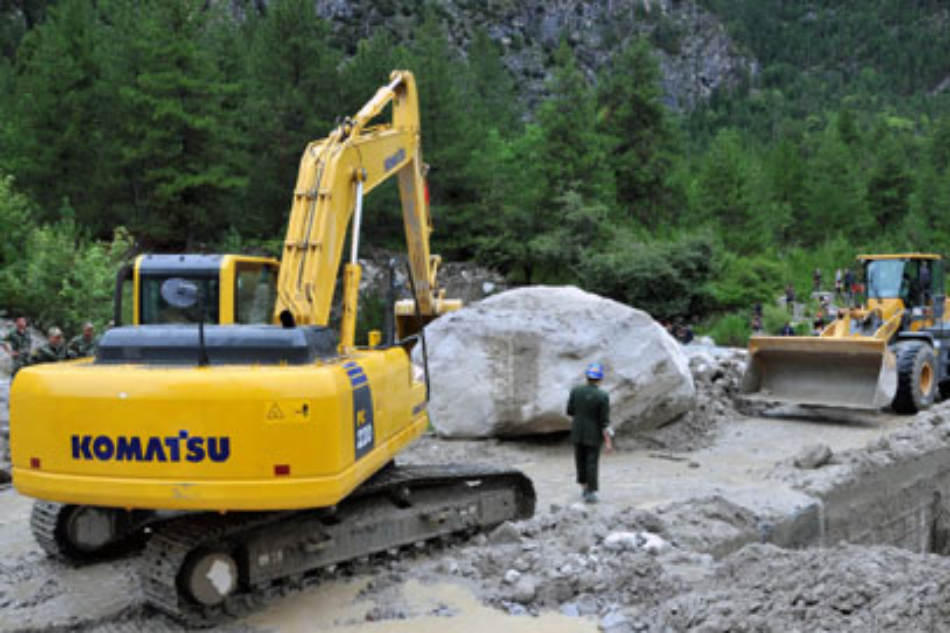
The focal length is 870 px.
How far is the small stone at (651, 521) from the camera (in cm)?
724.6
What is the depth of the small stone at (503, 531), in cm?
674.6
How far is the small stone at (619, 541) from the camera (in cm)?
651.6
